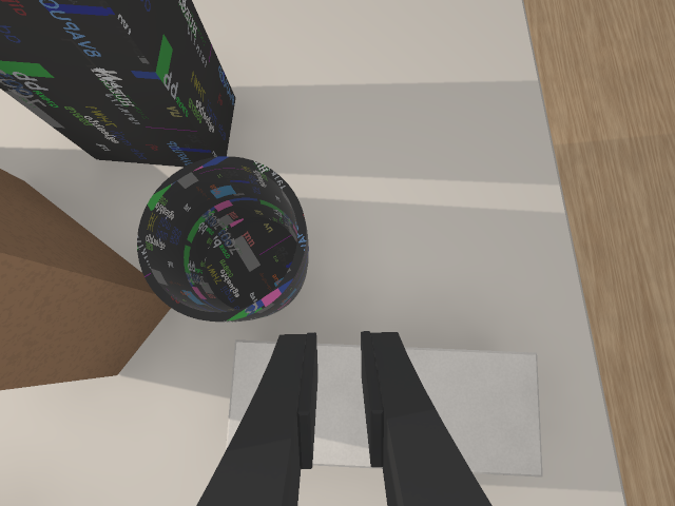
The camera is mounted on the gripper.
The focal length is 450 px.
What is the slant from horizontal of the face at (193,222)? ~85 deg.
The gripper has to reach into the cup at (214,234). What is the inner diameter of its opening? ~2.1 in.
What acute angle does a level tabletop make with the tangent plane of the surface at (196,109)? ~90 deg.
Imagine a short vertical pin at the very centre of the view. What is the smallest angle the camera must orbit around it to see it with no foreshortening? ~78 deg.
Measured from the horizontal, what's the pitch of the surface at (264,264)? ~0 deg.
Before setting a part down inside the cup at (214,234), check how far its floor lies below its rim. ~2.1 in.
